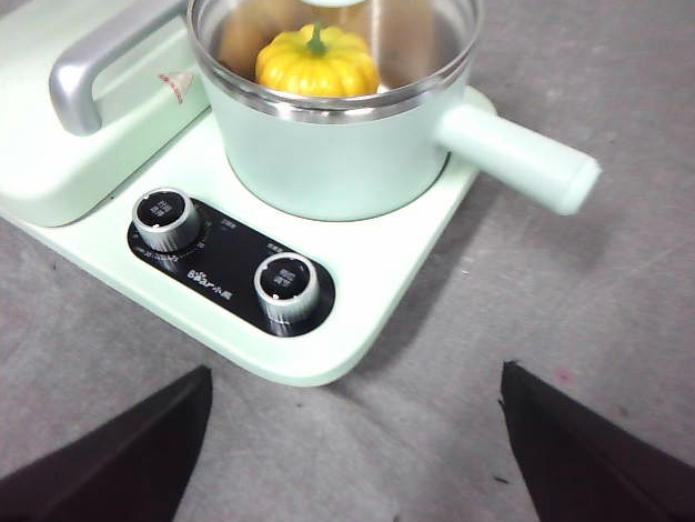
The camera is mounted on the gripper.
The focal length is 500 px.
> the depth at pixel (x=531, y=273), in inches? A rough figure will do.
14 inches
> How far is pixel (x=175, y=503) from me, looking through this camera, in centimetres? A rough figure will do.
11 centimetres
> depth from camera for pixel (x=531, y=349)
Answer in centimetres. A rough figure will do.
32 centimetres
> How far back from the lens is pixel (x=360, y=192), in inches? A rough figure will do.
11 inches
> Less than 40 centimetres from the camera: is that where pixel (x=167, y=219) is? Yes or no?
yes
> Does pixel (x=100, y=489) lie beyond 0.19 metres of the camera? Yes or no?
no
